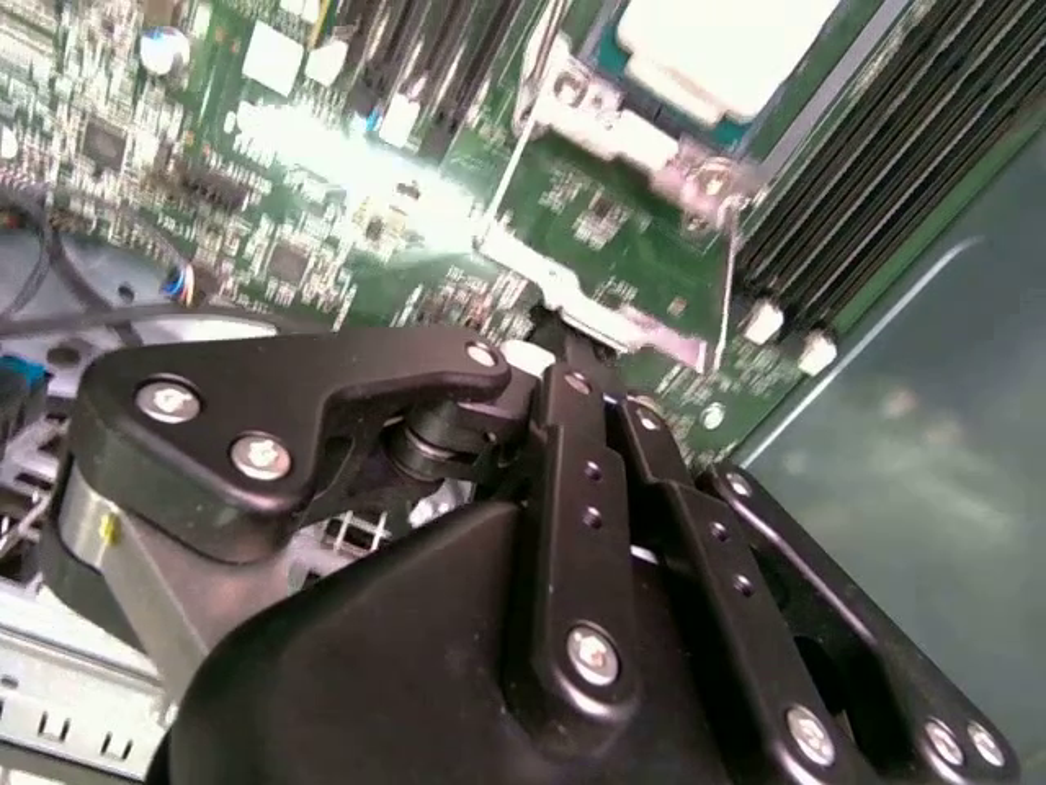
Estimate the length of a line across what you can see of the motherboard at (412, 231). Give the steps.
Physical size ≈ 26.3 cm
Edge pixels: (66, 231), (938, 231)
Apparent size = 938 - 66 = 872 px
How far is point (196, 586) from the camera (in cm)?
6.8
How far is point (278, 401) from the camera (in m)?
0.082
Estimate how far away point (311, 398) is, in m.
0.086
